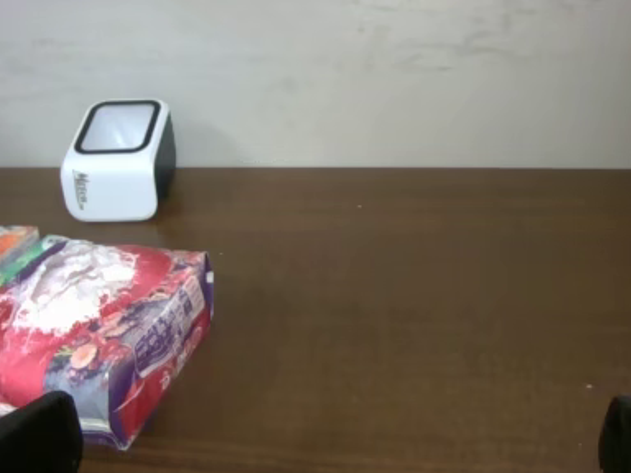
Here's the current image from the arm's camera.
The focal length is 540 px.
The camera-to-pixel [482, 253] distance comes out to 45.5 cm.
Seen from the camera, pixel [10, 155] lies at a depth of 66.7 cm.
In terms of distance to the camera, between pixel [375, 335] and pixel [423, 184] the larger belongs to pixel [423, 184].
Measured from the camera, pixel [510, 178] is 58.7 cm away.
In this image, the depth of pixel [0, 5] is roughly 57.6 cm.
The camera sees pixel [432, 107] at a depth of 58.7 cm.
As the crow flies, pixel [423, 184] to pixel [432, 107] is 8.9 cm.
